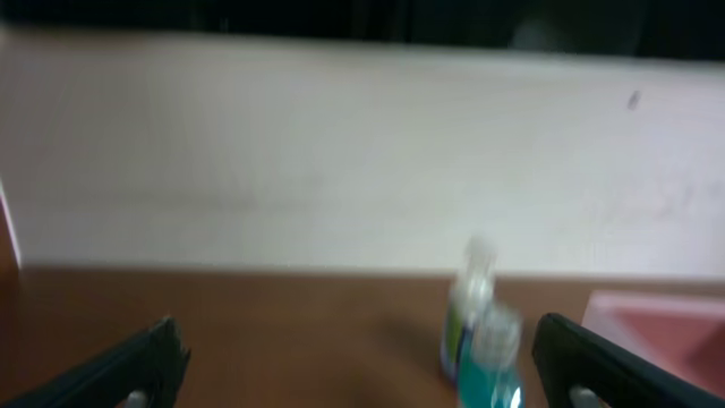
the point at (169, 127)/the point at (381, 254) farther from lens - the point at (381, 254)
the point at (401, 285)/the point at (433, 94) farther from lens - the point at (401, 285)
distance camera to the point at (223, 201) - 548 millimetres
depth of the point at (212, 266) - 595 millimetres
measured depth of the point at (222, 61) - 483 millimetres
the point at (223, 201) to the point at (169, 127) dist - 125 millimetres
